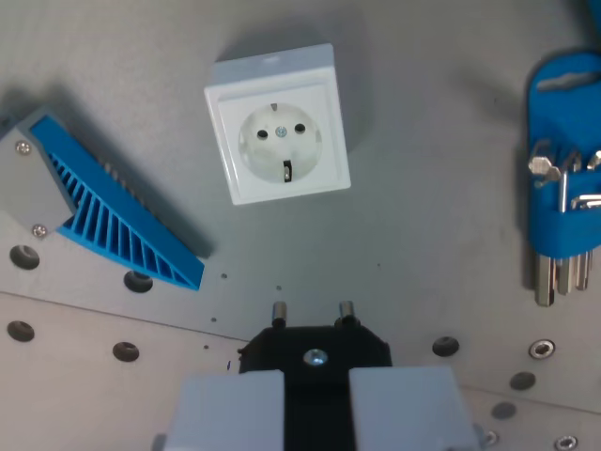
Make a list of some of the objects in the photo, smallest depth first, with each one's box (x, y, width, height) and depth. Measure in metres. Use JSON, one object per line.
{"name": "white power socket", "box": [205, 44, 145, 161], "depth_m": 0.271}
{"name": "blue hex key set", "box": [528, 52, 73, 254], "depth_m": 0.303}
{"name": "blue plastic bracket", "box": [30, 116, 174, 173], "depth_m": 0.304}
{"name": "blue plastic bracket", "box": [528, 52, 73, 206], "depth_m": 0.308}

